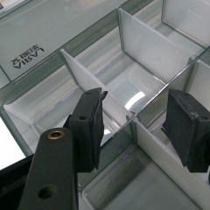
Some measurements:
Could you check which is nearer to the camera, the dividers at (142,48) or the surface at (150,11)?
The dividers at (142,48)
Could you check which is nearer to the camera, the surface at (4,45) or the surface at (162,166)?
The surface at (162,166)
Could you check which is nearer to the camera, the surface at (129,77) or the surface at (173,185)?
The surface at (173,185)
